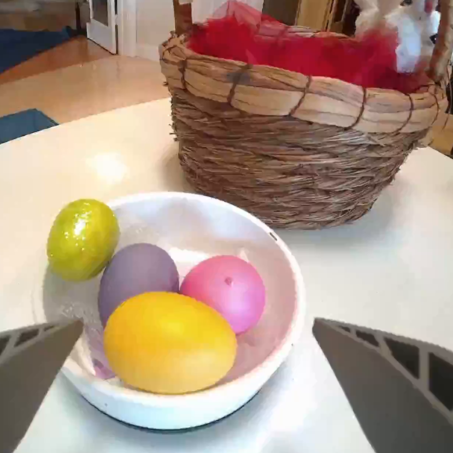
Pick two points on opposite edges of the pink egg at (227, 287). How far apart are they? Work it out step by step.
Actual span ≈ 3.8 cm
Edges: (196, 265), (262, 312)
Span in the image = √((262 - 196)² + (312 - 265)²) = 81 px
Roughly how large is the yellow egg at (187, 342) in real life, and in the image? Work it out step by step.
Actual span ≈ 5.3 cm
Edges: (104, 342), (236, 342)
Span in the image = 236 - 104 = 132 px
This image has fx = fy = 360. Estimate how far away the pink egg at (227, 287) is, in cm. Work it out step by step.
Depth = focal length × actual span / span in the image = 360 × 3.8 / 81 = 16.9 cm
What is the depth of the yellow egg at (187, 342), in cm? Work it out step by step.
Depth = focal length × actual span / span in the image = 360 × 5.3 / 132 = 14.5 cm
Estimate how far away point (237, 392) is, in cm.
14.2
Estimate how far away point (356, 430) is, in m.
0.177
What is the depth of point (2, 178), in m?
0.325
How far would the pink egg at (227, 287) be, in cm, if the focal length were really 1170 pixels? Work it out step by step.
Depth = focal length × actual span / span in the image = 1170 × 3.8 / 81 = 54.9 cm
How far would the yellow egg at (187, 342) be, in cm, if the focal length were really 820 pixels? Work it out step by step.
Depth = focal length × actual span / span in the image = 820 × 5.3 / 132 = 32.9 cm
